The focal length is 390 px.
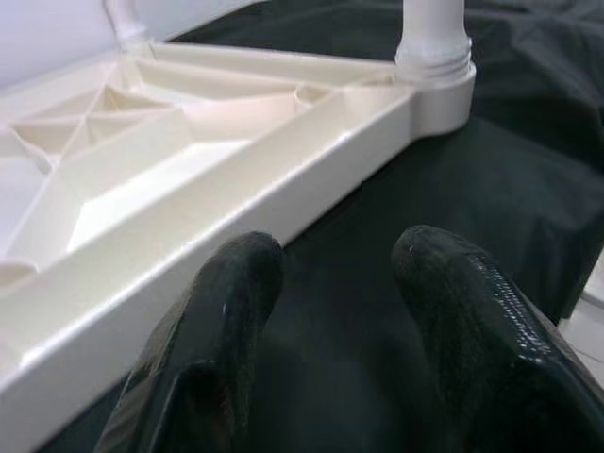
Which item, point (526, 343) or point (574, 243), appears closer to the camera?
point (526, 343)

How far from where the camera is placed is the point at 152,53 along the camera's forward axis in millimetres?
514

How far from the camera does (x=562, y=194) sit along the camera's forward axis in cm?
18.3

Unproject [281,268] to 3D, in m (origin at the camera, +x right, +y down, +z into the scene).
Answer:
(-0.006, 0.011, 0.101)

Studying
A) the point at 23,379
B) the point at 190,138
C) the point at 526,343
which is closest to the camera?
the point at 526,343

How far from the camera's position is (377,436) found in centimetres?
11.2

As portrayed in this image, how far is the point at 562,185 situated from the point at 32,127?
395 mm

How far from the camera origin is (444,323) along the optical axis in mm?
73

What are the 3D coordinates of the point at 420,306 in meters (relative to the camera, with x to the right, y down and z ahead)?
(0.026, 0.018, 0.085)

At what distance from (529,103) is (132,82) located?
436mm

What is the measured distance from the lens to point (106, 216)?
0.238m

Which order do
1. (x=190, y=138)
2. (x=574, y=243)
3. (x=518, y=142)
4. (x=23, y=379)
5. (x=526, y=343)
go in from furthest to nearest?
(x=190, y=138) > (x=518, y=142) > (x=574, y=243) > (x=23, y=379) > (x=526, y=343)

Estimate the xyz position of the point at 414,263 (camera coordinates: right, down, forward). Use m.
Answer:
(0.025, 0.008, 0.086)

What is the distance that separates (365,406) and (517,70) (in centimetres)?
26.0

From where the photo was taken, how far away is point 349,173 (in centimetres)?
21.6

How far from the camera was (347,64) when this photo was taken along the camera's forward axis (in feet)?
0.962

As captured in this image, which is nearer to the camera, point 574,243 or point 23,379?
point 23,379

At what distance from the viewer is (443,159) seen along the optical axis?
9.06 inches

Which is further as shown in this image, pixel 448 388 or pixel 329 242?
pixel 329 242

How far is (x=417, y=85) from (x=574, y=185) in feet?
0.349

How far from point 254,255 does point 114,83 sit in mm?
479

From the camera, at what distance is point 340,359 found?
0.434 ft

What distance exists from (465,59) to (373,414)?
22.0 cm
